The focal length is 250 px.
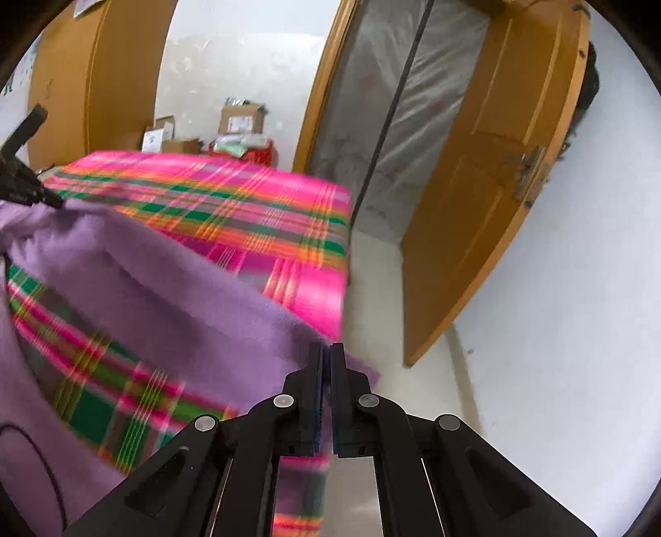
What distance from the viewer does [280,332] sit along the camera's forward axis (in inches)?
5.87

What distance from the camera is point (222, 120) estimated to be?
0.969m

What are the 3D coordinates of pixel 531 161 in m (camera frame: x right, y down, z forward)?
(0.577, -0.346, 0.491)

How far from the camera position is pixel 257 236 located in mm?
282

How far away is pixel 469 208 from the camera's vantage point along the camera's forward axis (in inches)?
35.04

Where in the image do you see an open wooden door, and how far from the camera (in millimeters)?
[488, 198], 749 millimeters

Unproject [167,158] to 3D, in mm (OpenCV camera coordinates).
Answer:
(-345, -268, 418)

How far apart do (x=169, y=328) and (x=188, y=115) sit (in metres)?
1.471

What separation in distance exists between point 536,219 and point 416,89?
1012 mm

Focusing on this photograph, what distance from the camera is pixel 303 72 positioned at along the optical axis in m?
0.914

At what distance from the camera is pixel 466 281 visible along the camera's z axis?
2.590ft

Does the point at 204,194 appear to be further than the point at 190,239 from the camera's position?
Yes

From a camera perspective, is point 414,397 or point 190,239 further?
point 414,397

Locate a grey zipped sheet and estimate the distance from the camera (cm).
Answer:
[396, 123], 129.7 cm

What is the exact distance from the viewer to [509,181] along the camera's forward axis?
0.619 metres

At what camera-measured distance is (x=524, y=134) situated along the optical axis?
526mm

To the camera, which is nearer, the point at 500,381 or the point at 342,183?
the point at 500,381

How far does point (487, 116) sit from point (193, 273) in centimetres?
125.9

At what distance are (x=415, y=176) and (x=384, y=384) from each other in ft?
4.257
